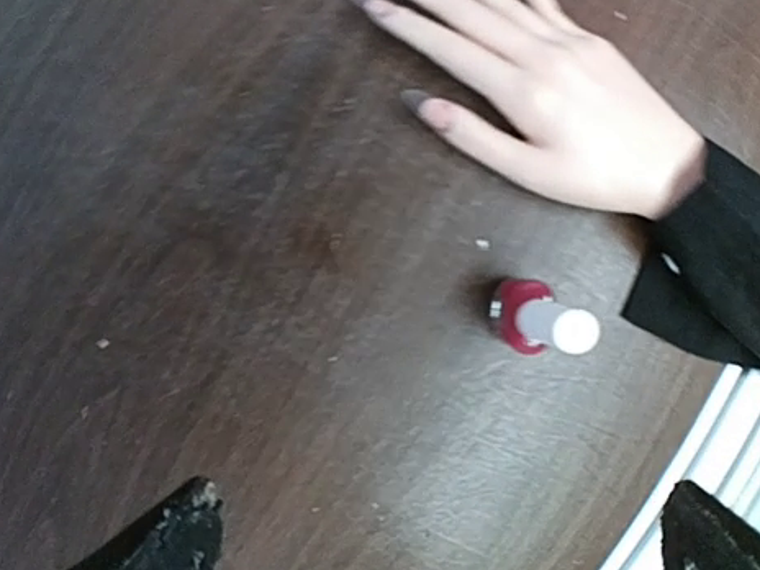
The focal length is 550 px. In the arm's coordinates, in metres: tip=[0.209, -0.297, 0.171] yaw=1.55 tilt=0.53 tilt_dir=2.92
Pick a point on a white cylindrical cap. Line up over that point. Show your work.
White cylindrical cap: pixel (559, 326)
Going straight down, the gripper lands at: (403, 376)
Error right in the picture ~ 0.047 m
Error up in the picture ~ 0.030 m
Picture right, in the arm's axes = (cos(yaw), sin(yaw)) = (cos(1.55), sin(1.55)) = (0.021, 1.000)
Picture up, in the arm's axes = (-sin(yaw), cos(yaw)) = (-1.000, 0.021)
Move = error right * picture right + error up * picture up = 0.047 * (0.021, 1.000) + 0.030 * (-1.000, 0.021) = (-0.029, 0.048) m
Goal = tip + move = (0.209, -0.297) + (-0.029, 0.048) = (0.180, -0.249) m
Length of the move = sqrt((-0.029)**2 + 0.048**2) = 0.056 m
Lined up before the move (within 0.02 m)? 0.056 >= 0.02, so no
